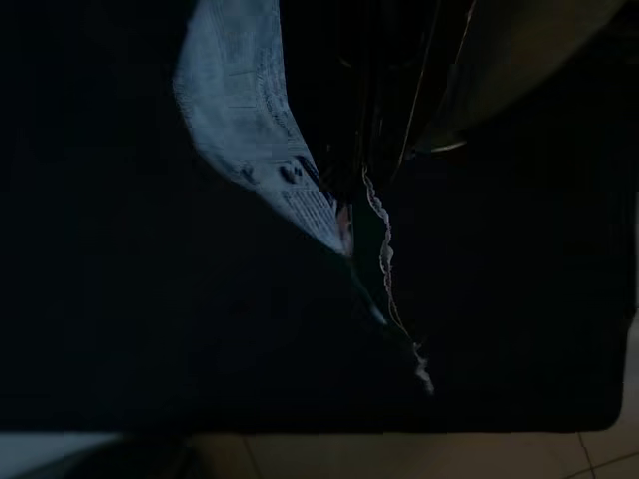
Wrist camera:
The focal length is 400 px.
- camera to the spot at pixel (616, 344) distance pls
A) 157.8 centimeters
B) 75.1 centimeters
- B
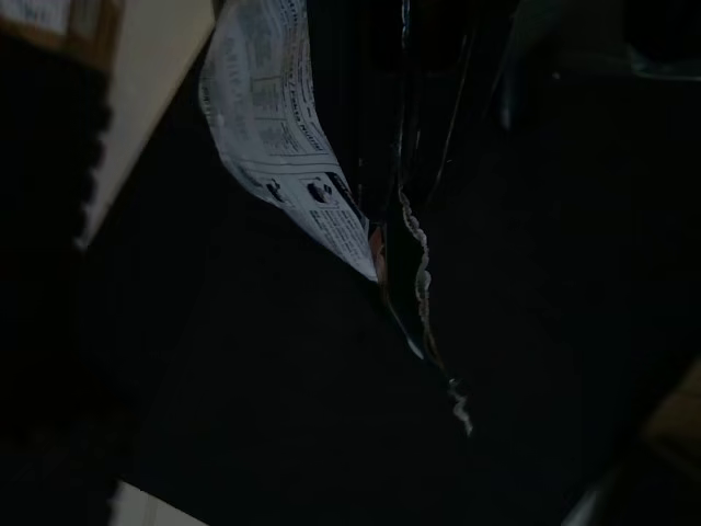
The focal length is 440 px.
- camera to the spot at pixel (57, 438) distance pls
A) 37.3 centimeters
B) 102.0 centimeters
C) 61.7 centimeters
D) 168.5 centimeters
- C
